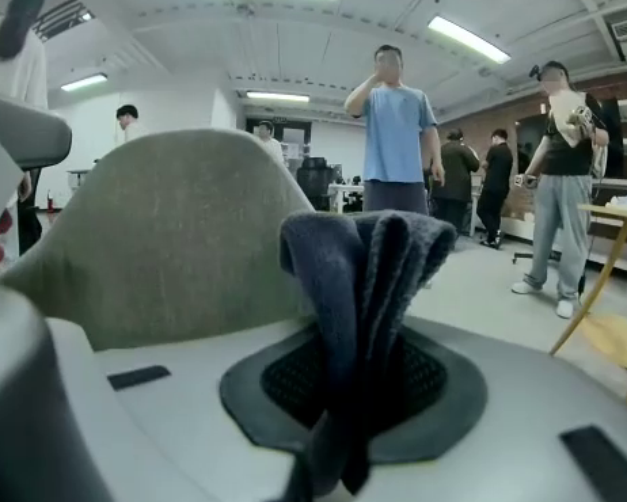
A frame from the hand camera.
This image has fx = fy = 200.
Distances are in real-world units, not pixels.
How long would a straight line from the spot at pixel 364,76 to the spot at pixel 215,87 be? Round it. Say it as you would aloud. Two hundred fifty-eight centimetres.
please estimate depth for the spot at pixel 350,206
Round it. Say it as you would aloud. Three hundred sixteen centimetres.
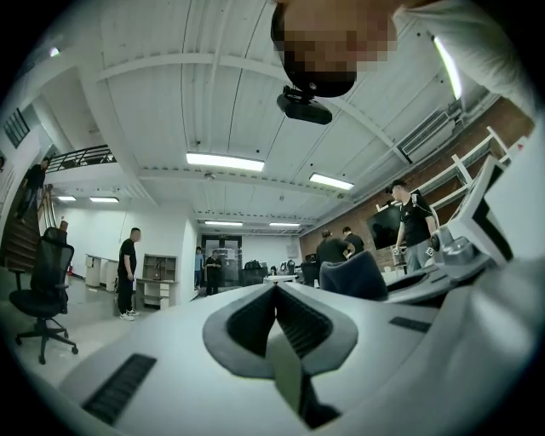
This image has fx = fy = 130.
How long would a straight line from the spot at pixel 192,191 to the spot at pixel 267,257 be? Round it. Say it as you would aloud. Three hundred forty-eight centimetres.
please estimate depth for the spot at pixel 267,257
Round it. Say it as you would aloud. Four hundred eighty-six centimetres.
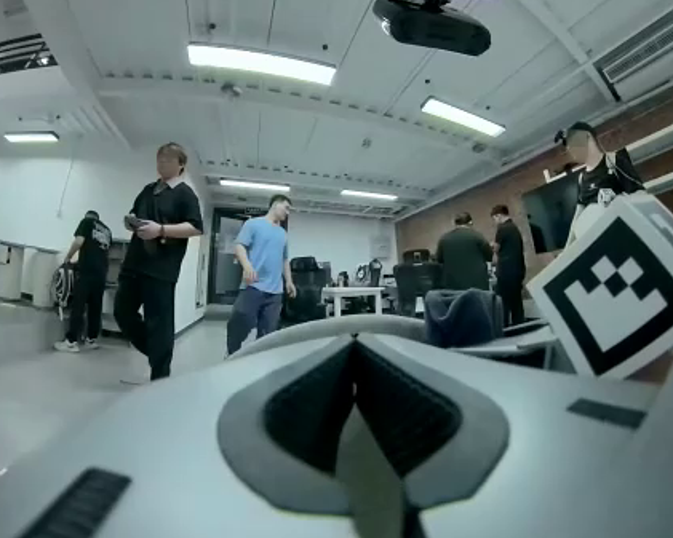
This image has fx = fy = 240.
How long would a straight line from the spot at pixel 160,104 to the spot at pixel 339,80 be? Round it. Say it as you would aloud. Two hundred sixteen centimetres.
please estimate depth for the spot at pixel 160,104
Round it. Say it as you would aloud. Two hundred six centimetres.
